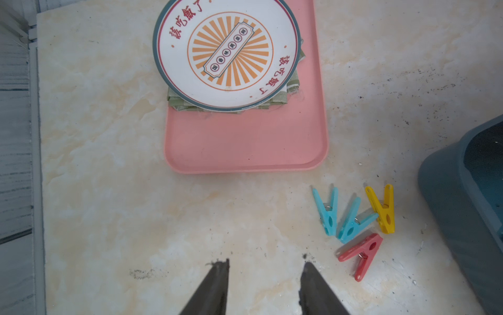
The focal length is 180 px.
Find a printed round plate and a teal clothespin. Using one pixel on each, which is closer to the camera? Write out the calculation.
Printed round plate: pixel (228, 45), depth ~ 25.5 cm
Teal clothespin: pixel (327, 213), depth ~ 21.0 cm
Comparison: 21.0 < 25.5
Closer: teal clothespin
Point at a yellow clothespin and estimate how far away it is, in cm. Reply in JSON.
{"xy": [385, 209], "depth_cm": 20.9}
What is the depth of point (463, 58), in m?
0.259
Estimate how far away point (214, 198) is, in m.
0.228
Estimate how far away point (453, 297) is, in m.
0.198
